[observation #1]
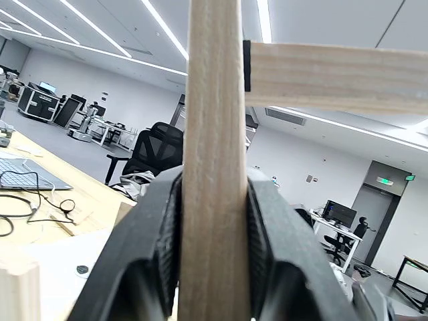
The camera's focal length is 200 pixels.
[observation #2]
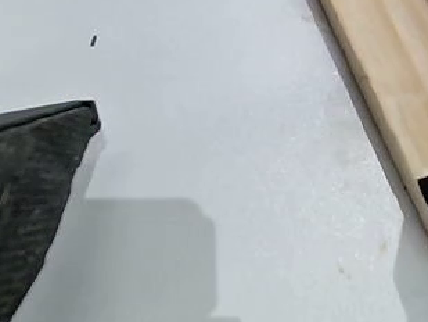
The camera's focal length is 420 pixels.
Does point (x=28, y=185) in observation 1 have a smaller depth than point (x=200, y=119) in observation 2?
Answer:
No
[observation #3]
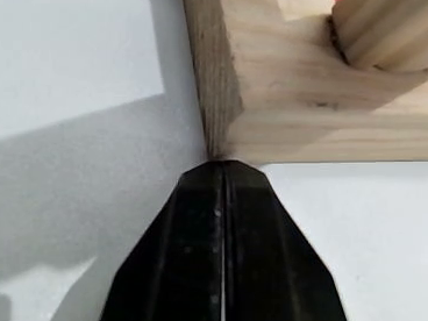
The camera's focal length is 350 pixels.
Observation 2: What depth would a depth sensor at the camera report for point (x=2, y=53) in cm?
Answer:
13 cm
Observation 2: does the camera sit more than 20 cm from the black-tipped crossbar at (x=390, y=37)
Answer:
No
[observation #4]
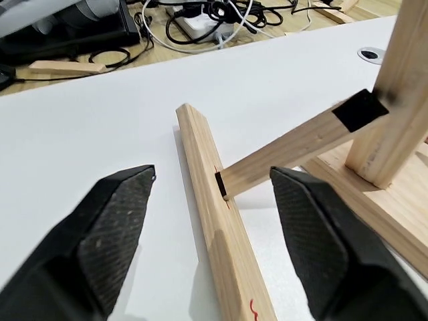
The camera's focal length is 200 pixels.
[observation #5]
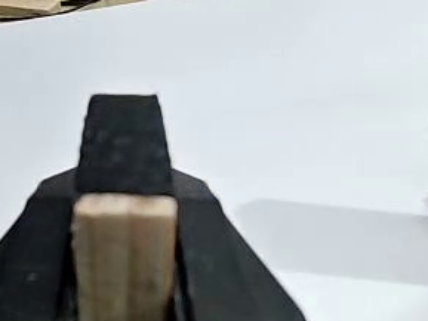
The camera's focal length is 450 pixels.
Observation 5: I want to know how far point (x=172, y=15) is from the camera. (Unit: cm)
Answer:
39 cm
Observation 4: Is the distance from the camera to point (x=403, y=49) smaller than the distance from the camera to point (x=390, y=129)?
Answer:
Yes
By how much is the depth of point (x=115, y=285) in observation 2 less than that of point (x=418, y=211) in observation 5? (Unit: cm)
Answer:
14 cm
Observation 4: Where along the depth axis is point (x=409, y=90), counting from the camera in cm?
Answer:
12 cm
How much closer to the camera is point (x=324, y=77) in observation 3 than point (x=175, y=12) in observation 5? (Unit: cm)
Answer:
30 cm
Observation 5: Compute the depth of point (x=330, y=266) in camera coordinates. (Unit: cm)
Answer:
22 cm
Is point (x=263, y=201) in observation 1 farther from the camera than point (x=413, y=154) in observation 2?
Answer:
No
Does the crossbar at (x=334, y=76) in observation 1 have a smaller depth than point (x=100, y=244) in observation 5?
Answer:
No
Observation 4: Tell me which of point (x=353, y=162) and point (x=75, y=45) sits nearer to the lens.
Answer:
Point (x=353, y=162)
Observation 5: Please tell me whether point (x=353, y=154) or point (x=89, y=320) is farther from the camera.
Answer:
Point (x=353, y=154)
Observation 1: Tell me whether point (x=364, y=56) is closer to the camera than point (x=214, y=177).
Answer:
No
